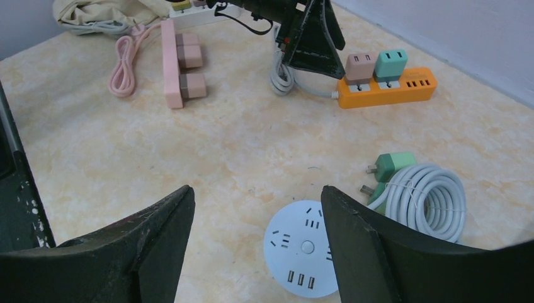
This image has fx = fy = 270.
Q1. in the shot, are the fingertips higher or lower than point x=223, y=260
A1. higher

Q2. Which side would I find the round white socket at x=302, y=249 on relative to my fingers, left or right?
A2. right

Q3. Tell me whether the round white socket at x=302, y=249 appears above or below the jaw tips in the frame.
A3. below

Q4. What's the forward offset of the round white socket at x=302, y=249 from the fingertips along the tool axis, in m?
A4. around 0.037 m

